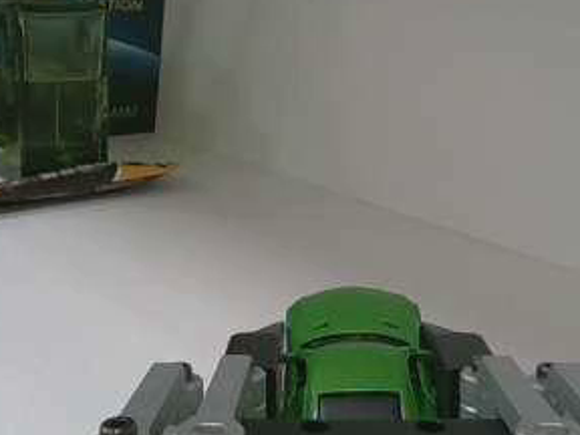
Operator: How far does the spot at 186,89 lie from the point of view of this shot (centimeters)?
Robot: 49.4 centimeters
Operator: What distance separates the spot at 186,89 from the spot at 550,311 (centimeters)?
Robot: 28.8 centimeters
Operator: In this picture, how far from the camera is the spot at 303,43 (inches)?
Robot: 16.2 inches
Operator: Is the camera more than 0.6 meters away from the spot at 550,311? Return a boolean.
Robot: False
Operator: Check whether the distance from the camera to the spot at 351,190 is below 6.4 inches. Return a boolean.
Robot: False
